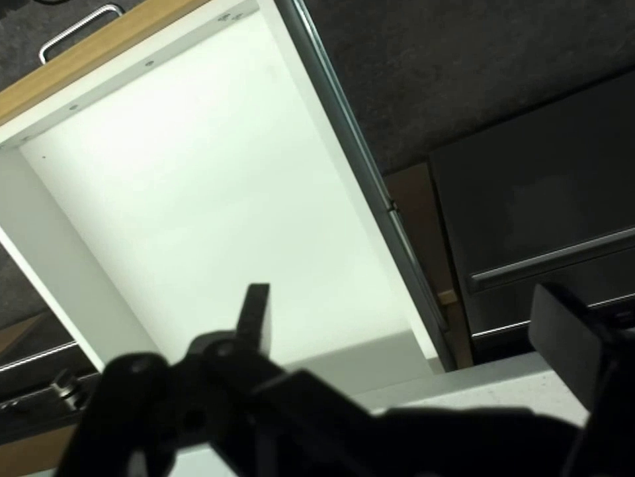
Input: Guess how far the spot at pixel (x=609, y=254) is from the lens.
A) 535 mm
B) 168 mm
C) 955 mm
D) 300 mm
Output: A
Input: how far away is the spot at pixel (x=38, y=194) from the camera in this shot
A) 601 mm
B) 409 mm
C) 884 mm
Output: A
Input: The spot at pixel (x=173, y=119) is less than 230 mm from camera, true?
A) No
B) Yes
Output: A
